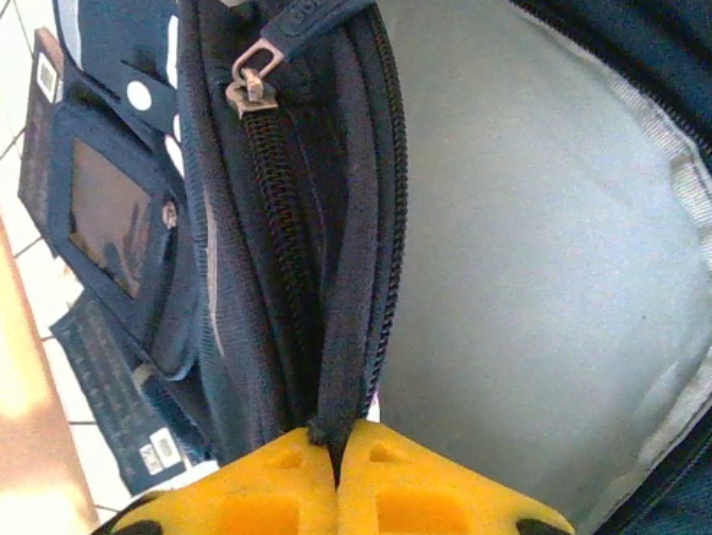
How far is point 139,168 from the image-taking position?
0.312m

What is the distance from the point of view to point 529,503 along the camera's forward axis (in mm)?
68

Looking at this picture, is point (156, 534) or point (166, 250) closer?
point (156, 534)

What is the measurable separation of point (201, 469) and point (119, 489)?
8.11 inches

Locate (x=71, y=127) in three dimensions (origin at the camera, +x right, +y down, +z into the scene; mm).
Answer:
(-180, -88, 346)

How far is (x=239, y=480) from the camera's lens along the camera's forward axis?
2.86 inches

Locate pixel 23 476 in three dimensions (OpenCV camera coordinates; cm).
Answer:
(-39.4, 24.7, 65.6)

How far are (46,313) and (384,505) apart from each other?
24.84 inches

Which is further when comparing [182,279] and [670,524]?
[182,279]

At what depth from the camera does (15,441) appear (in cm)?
65.6

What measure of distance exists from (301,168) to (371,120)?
0.073 feet

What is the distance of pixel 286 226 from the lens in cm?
11.2

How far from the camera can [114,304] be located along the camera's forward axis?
1.251 feet

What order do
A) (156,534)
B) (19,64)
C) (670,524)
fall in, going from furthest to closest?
1. (19,64)
2. (670,524)
3. (156,534)

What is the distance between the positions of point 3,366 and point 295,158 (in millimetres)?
694

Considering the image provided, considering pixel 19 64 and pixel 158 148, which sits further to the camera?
pixel 19 64

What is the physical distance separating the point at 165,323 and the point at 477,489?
0.970ft

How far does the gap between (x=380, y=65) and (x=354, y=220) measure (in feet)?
0.095

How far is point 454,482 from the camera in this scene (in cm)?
7.3

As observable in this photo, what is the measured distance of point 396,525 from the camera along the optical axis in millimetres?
72

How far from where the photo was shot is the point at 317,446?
8.4cm

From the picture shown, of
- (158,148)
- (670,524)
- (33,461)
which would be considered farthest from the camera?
(33,461)

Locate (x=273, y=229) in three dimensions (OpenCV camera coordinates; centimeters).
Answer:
(-1.6, -0.8, 11.1)
